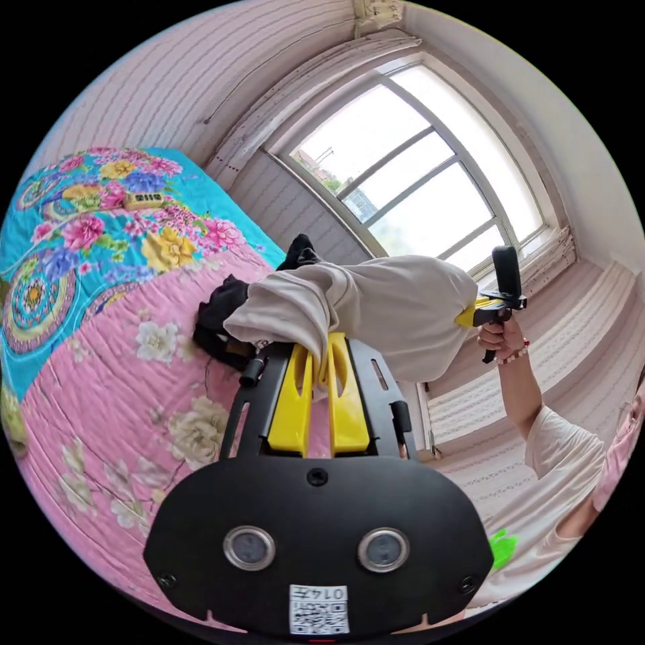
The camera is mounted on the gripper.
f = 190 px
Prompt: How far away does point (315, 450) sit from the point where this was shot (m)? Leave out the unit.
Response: 0.526

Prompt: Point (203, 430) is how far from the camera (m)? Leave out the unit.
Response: 0.357

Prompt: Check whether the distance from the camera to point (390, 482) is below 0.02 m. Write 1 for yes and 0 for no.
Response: 0

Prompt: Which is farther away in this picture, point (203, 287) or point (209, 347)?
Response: point (203, 287)

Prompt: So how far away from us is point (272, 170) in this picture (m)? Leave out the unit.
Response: 1.361

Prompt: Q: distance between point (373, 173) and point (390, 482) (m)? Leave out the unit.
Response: 2.244

